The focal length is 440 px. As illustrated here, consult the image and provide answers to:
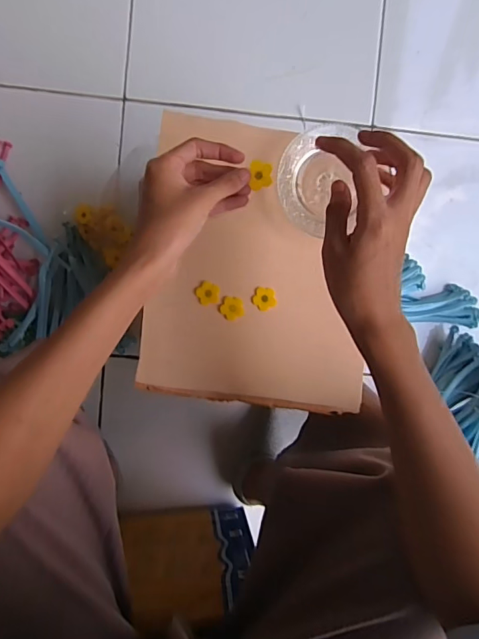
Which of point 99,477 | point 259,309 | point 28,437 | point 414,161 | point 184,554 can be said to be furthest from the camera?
point 184,554

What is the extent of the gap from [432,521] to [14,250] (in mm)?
611

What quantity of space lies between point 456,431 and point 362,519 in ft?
0.384

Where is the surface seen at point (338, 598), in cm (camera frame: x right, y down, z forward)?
(7.8, 22.0, 37.2)

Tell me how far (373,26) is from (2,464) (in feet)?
2.537

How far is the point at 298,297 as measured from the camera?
0.461 m

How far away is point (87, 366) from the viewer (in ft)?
0.984

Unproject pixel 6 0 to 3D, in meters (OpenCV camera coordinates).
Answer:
(-0.347, -0.475, 0.610)

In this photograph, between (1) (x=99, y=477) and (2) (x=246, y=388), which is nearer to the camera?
(1) (x=99, y=477)

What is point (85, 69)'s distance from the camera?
645mm

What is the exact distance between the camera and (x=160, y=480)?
27.79 inches

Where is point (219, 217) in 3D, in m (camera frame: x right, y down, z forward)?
(-0.022, -0.106, 0.452)

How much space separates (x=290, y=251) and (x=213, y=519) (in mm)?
424

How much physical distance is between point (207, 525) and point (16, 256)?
1.569ft

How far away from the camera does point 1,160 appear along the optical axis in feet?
2.034

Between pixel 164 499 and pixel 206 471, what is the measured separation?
0.078 m

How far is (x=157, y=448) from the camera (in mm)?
713

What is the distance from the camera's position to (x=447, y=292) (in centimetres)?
73.5

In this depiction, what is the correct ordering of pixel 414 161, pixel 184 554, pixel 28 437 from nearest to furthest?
pixel 28 437 < pixel 414 161 < pixel 184 554

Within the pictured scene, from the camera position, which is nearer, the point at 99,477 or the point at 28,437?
the point at 28,437

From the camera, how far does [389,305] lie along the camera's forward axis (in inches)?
12.50

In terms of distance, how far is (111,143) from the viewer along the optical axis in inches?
25.75

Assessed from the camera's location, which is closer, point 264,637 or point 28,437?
point 28,437
